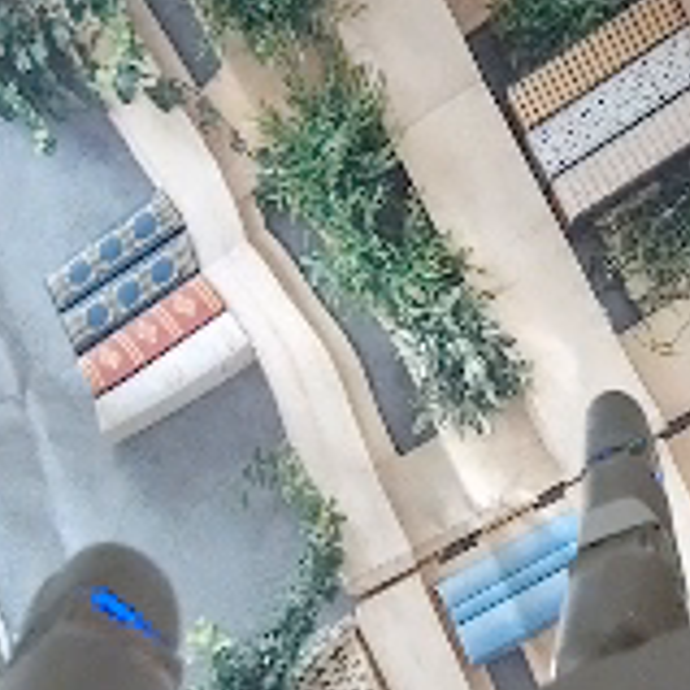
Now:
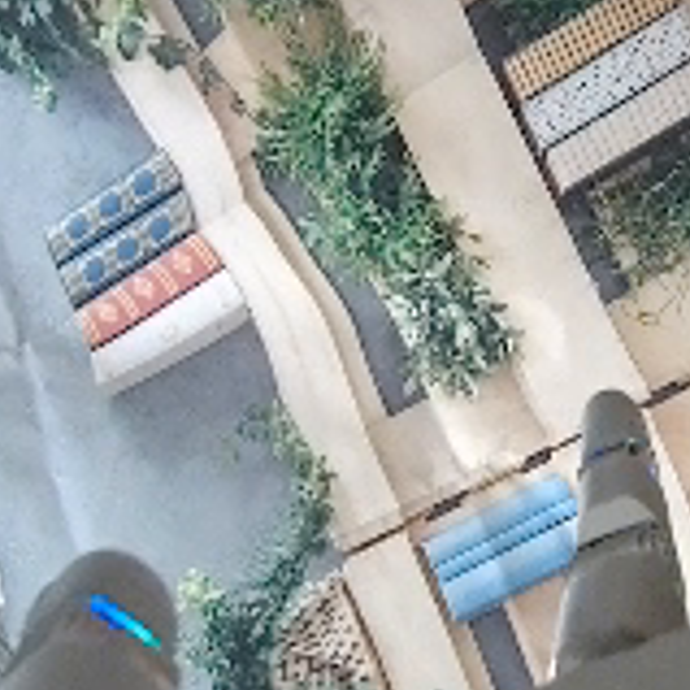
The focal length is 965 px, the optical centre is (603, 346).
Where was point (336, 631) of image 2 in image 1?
[350, 679]
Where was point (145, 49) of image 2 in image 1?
[142, 91]
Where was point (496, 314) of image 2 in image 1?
[506, 348]
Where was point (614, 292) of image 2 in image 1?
[626, 322]
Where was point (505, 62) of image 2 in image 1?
[508, 91]
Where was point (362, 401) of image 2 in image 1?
[370, 440]
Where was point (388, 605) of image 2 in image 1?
[402, 649]
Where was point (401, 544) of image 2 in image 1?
[414, 587]
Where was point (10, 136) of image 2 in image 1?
[9, 183]
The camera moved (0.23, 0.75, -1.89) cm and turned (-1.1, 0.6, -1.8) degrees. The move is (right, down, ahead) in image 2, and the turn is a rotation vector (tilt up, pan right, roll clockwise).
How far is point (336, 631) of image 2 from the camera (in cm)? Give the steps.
In image 1: (350, 679)
Lens distortion: small, but non-square pixels can throw off triangulation
Estimated depth ≈ 74.7 cm
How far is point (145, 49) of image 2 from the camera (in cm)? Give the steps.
In image 1: (142, 91)
Lens distortion: small, but non-square pixels can throw off triangulation
Estimated depth ≈ 72.6 cm
